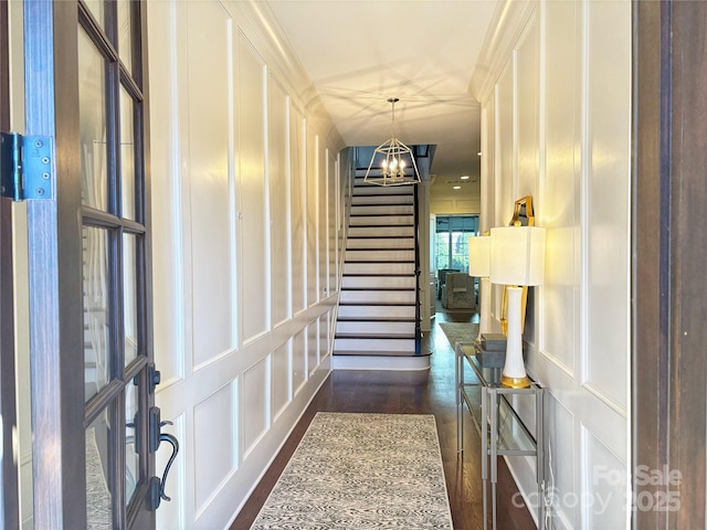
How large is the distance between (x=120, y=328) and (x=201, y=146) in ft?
3.79

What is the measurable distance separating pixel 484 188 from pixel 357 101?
4.96ft

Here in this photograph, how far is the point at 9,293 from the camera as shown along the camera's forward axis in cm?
58

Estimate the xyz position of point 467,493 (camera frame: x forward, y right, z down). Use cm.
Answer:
(243, 69, 137)

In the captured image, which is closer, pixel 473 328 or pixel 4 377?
pixel 4 377

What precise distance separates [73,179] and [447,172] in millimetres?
8205

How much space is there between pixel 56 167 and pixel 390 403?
12.6 ft

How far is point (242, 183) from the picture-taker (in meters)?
2.30

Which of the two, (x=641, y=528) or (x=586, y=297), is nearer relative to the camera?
(x=641, y=528)

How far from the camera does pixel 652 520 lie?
752mm

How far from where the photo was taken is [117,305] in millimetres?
895

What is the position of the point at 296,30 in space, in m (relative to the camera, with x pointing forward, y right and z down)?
(2.71, -0.38, -1.57)

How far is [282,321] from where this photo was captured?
3090 millimetres

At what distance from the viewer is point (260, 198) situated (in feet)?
8.47

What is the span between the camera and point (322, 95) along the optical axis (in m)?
3.88

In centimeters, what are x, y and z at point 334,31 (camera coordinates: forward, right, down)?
(272, -13, -156)

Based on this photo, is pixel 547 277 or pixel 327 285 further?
pixel 327 285

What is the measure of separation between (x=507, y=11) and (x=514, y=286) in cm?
160

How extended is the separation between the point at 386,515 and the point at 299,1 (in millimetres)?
2949

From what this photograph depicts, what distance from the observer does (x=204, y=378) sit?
184 cm

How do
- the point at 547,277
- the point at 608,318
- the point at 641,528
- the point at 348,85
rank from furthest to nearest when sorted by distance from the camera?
the point at 348,85, the point at 547,277, the point at 608,318, the point at 641,528

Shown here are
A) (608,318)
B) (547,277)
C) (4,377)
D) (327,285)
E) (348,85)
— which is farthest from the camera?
(327,285)

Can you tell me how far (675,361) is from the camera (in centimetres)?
70
